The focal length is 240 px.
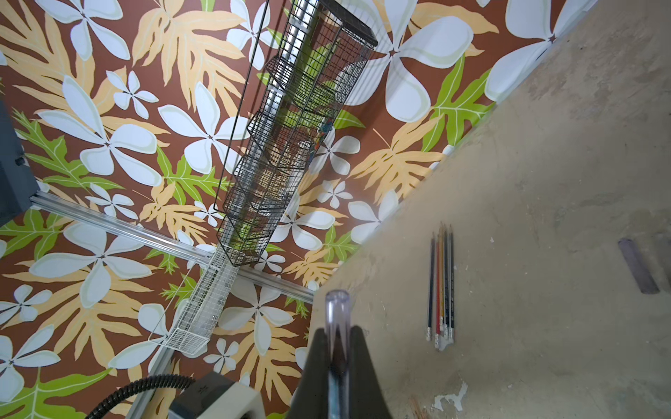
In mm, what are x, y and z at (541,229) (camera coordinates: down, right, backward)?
(25, 266, -301)

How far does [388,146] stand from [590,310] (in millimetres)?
423

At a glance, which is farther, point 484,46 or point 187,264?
point 187,264

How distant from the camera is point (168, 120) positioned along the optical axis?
546 mm

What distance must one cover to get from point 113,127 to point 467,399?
2.798 ft

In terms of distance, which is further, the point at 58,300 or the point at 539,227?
the point at 58,300

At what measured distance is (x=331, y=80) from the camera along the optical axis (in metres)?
0.474

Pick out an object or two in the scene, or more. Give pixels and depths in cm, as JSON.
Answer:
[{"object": "short smoky-translucent plastic cap", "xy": [337, 305], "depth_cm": 9.4}]

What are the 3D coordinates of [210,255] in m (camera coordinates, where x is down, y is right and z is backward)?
(0.160, -0.456, -0.866)

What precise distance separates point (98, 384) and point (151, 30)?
0.761 meters

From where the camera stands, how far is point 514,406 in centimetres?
25.9

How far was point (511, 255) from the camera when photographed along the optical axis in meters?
0.322

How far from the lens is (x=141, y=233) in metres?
0.803

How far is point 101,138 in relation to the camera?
1.920 feet

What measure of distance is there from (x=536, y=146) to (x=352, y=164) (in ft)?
1.177

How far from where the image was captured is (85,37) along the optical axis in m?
0.446

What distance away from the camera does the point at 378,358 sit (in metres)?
0.477

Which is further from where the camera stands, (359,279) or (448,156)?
(359,279)
